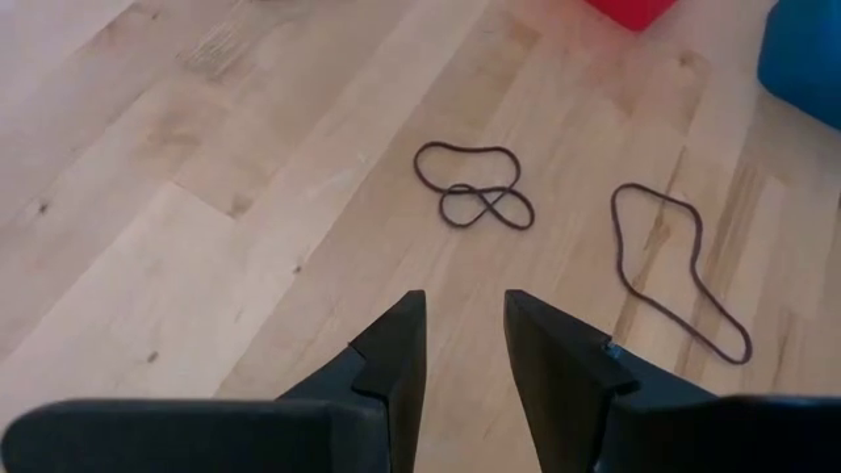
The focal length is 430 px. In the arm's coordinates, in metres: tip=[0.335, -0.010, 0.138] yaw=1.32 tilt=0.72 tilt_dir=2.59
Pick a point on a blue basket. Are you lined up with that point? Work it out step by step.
Blue basket: pixel (802, 46)
Where the gripper would land if lowered straight down: (380, 355)
Gap right in the image ≈ 0.321 m
Gap up in the image ≈ 0.236 m
Image right, in the arm's axes = (cos(yaw), sin(yaw)) = (cos(1.32), sin(1.32)) = (0.248, 0.969)
Image up, in the arm's axes = (-sin(yaw), cos(yaw)) = (-0.969, 0.248)
Move = gap right × image right + gap up × image up = 0.321 × (0.248, 0.969) + 0.236 × (-0.969, 0.248) = (-0.149, 0.370) m
Goal = tip + move = (0.335, -0.010) + (-0.149, 0.370) = (0.186, 0.360) m
Length of the move = √((-0.149)² + 0.370²) = 0.399 m
Lined up (within 0.02 m)? 0.399 ≥ 0.02, so no
